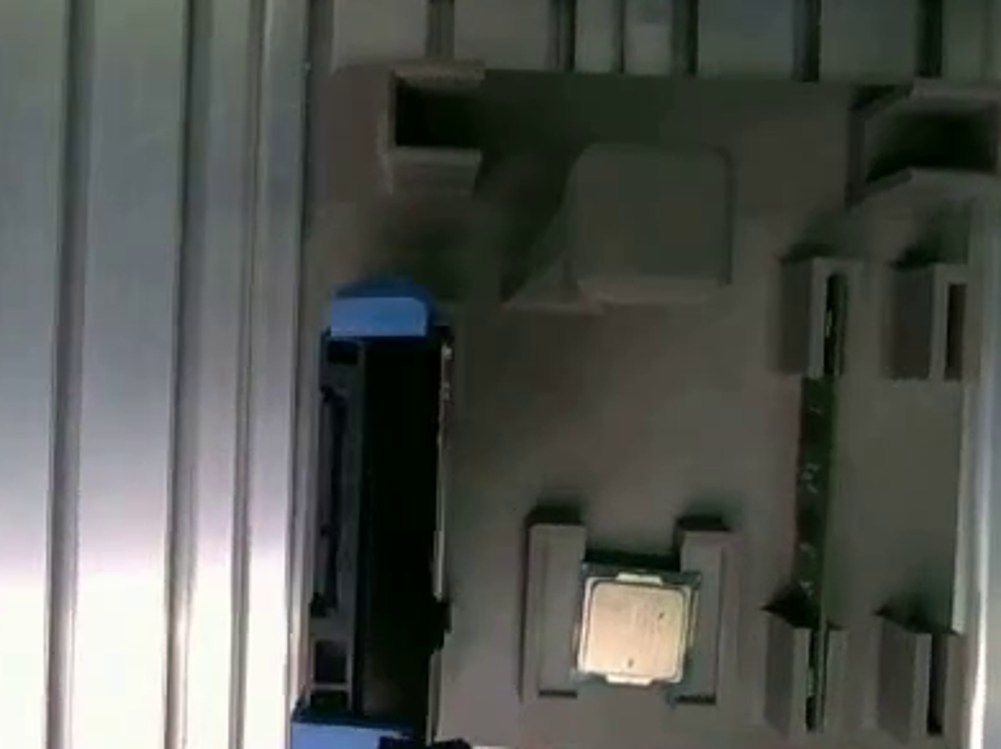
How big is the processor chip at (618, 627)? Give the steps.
Actual size: about 3.4 cm
Edge pixels: (580, 622), (690, 637)
Size in pixels = sqrt((690 - 580)^2 + (637 - 622)^2) = 111 px
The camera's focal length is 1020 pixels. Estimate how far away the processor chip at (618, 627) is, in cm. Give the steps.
Depth = focal length * actual size / size in pixels = 1020 * 3.4 / 111 = 31.2 cm
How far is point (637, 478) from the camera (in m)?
0.324
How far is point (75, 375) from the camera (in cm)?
33.7
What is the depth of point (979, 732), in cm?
33.0
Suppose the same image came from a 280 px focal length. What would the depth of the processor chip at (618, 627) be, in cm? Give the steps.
Depth = focal length * actual size / size in pixels = 280 * 3.4 / 111 = 8.6 cm
